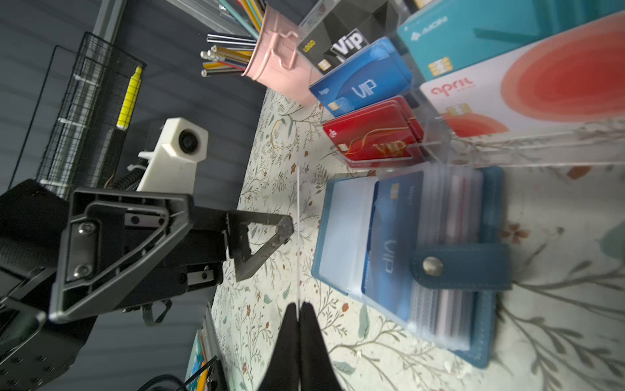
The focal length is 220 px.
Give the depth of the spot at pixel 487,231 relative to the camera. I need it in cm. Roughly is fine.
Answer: 12 centimetres.
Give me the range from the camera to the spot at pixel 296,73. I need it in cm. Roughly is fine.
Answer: 32 centimetres.
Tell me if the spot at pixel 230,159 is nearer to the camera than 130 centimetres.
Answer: Yes.
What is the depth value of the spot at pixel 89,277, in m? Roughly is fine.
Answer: 0.11 metres.
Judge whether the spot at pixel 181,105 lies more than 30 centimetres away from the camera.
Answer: Yes.
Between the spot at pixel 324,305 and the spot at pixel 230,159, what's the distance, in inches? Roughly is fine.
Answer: 20 inches.
